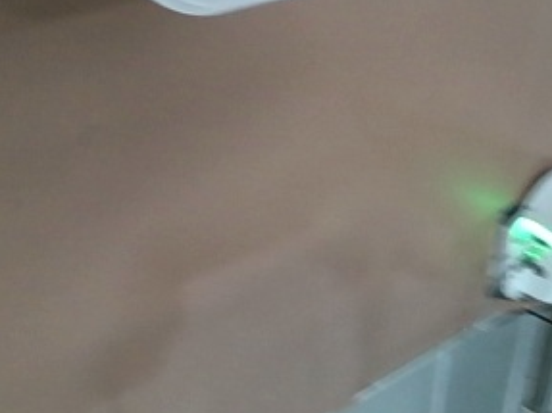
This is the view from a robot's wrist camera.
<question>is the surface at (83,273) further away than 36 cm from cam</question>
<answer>yes</answer>
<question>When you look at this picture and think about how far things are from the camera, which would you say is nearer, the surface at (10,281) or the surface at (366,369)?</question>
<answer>The closer one is the surface at (10,281).</answer>
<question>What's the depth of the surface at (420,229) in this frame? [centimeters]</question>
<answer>Looks like 94.7 cm.</answer>
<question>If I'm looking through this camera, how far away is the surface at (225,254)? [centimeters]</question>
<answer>Around 76.8 cm.</answer>
